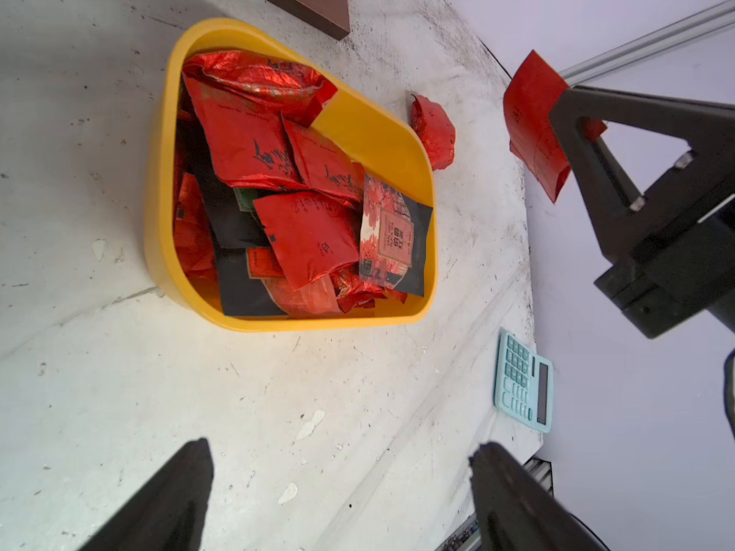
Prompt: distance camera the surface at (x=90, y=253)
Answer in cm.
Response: Its depth is about 18.4 centimeters.

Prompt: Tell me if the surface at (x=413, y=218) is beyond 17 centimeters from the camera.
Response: yep

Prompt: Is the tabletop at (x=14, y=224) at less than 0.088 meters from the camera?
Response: nope

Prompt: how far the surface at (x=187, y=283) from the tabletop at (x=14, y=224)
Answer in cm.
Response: approx 9.2 centimeters

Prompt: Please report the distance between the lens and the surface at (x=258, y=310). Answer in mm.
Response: Its depth is about 190 millimeters.

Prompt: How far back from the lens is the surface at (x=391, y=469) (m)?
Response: I'd say 0.370 meters.

